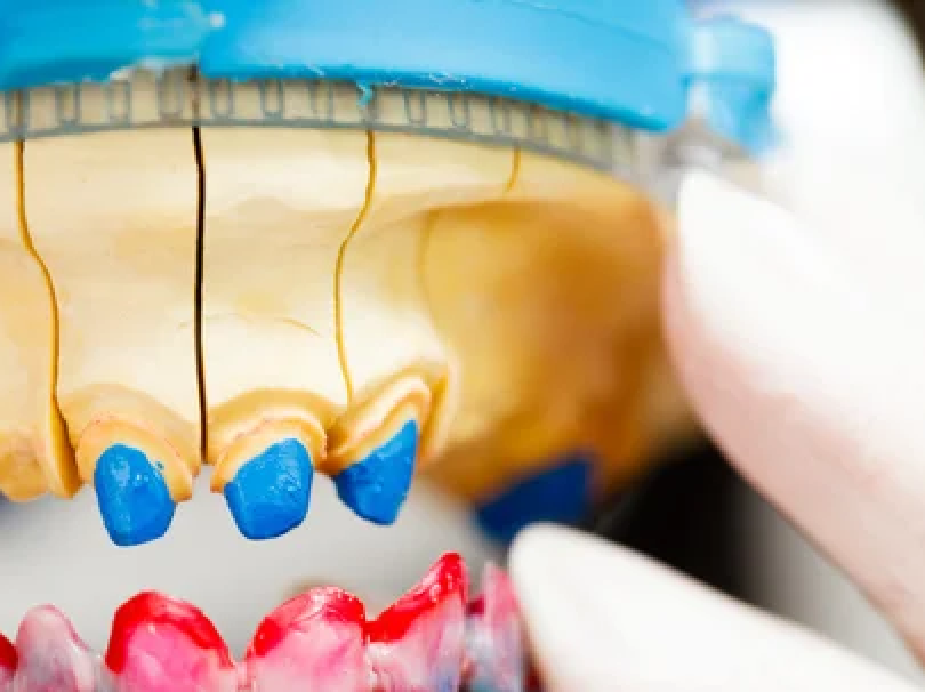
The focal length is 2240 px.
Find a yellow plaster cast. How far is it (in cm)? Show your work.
Pixel: (124, 288)
Opposite edges: (97, 87), (174, 499)
Size in pixels = sqrt((174 - 97)^2 + (499 - 87)^2) = 419 px
True size ≈ 2.6 cm
Depth = focal length * true size / size in pixels = 2240 * 2.6 / 419 = 13.9 cm
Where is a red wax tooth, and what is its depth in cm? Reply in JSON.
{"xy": [423, 640], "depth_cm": 14.5}
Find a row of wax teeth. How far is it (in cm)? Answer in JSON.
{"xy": [151, 679], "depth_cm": 14.0}
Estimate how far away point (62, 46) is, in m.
0.133
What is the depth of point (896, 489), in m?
0.150
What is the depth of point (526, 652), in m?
0.157
